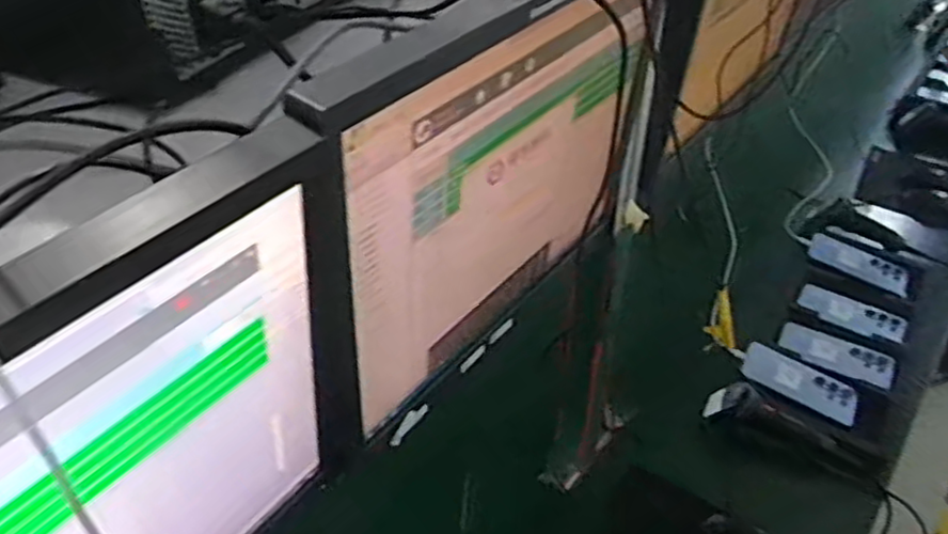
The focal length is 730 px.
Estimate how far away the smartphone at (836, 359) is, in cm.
107.7
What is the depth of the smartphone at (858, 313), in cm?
113.6
